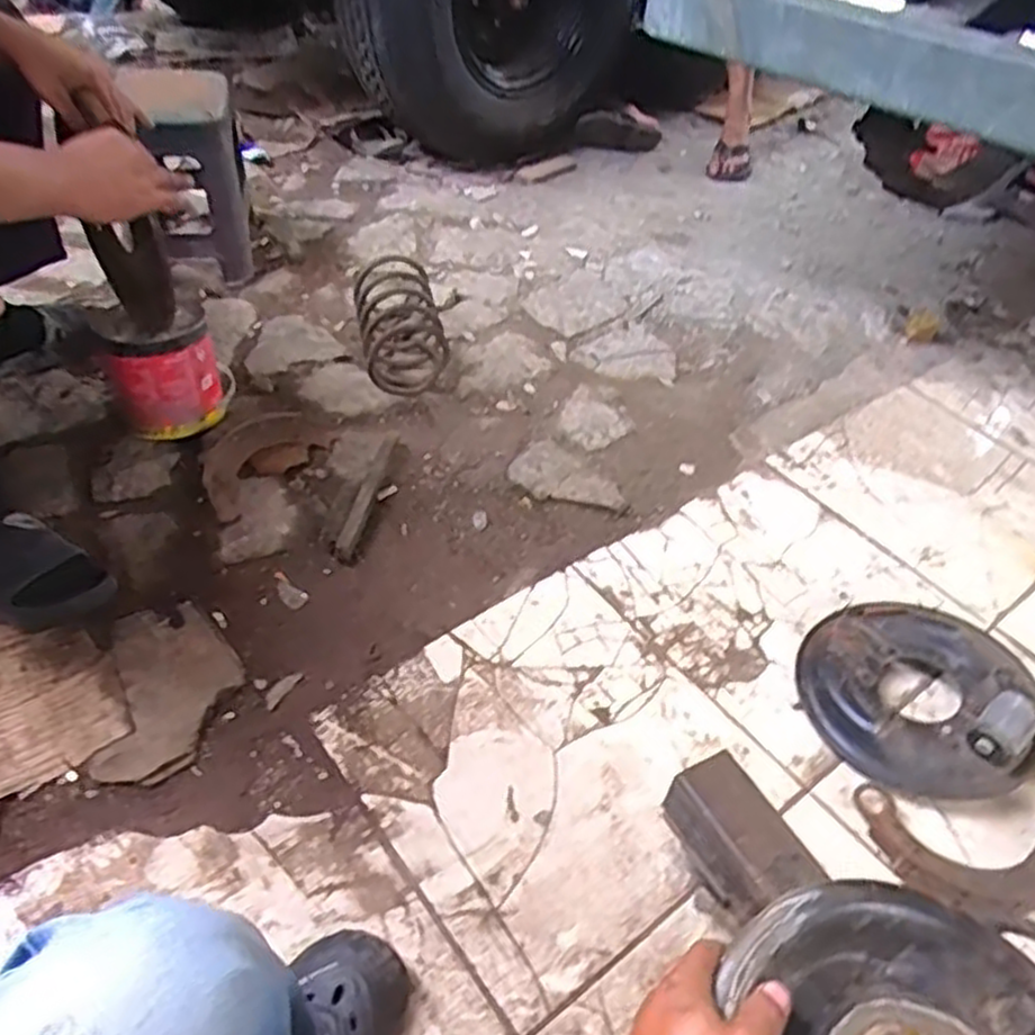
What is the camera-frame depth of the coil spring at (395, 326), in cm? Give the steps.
Edges: (387, 255), (415, 396)
True size across the line of sight ≈ 25.8 cm
Size in pixels = √((415 - 387)² + (396 - 255)²) = 144 px
Focal length ≈ 820 px
Distance = focal length · true size / size in pixels = 820 · 25.8 / 144 = 146.9 cm
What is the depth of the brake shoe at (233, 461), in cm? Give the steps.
Edges: (216, 517), (329, 427)
True size across the line of sight ≈ 20.7 cm
Size in pixels = √((329 - 216)² + (517 - 427)²) = 144 px
Distance = focal length · true size / size in pixels = 820 · 20.7 / 144 = 117.9 cm
